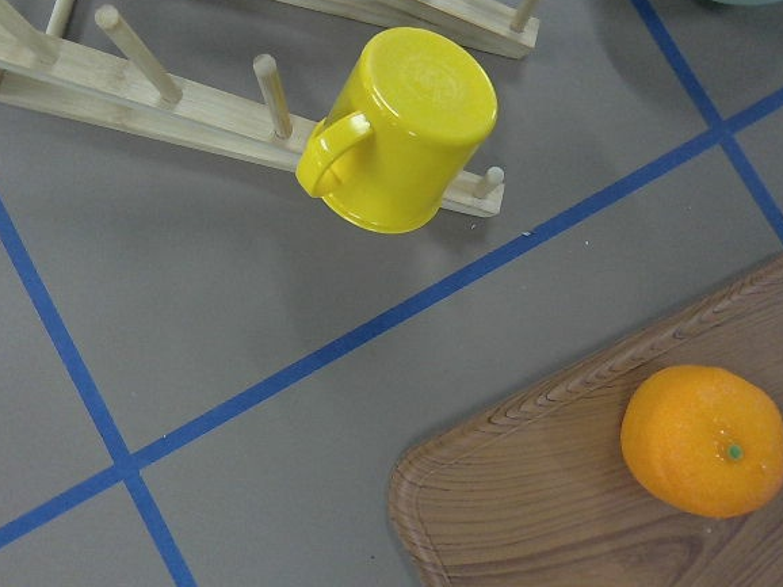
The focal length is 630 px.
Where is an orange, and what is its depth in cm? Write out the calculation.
Position in the image: (705, 441)
Endpoints: (674, 505), (739, 376)
Size in pixels = sqrt((739 - 674)^2 + (505 - 376)^2) = 144 px
Actual size ≈ 7.0 cm
Depth = focal length * actual size / size in pixels = 630 * 7.0 / 144 = 30.6 cm
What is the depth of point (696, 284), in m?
0.37
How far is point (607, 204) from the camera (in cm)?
37.4
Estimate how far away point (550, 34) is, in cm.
38.5
